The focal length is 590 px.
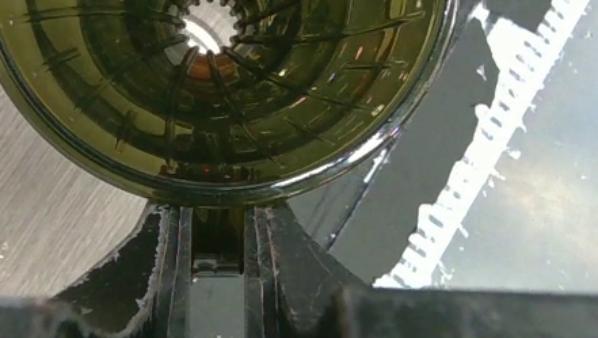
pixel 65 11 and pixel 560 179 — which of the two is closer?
pixel 65 11

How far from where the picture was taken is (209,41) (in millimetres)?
198

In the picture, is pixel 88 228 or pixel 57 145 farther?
pixel 88 228

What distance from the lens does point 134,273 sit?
0.084m

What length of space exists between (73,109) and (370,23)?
0.079 m

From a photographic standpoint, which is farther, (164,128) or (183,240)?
(164,128)

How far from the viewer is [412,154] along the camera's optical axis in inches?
14.81

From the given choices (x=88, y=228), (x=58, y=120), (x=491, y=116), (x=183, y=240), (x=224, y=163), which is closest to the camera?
(x=183, y=240)

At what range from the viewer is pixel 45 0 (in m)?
0.133

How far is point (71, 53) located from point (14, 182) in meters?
0.195

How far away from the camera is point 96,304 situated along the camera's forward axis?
0.070 metres

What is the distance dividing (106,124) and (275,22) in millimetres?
79

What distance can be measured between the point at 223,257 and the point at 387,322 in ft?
0.321

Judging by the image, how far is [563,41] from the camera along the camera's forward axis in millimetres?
409

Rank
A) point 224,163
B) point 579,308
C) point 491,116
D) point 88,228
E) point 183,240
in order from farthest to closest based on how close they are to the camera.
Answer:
point 491,116, point 88,228, point 224,163, point 183,240, point 579,308

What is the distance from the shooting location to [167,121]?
15.7cm

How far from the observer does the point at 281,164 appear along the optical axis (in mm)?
137

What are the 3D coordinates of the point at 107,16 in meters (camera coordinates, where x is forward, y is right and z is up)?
(0.158, -0.054, 0.043)

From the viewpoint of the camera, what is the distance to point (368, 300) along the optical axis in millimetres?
35

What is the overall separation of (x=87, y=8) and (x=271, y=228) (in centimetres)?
8.5

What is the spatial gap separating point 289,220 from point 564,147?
35.3cm

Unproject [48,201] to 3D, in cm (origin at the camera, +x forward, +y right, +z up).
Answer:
(31.0, -13.7, -1.8)

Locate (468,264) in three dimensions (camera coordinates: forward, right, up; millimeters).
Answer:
(396, 107, -60)
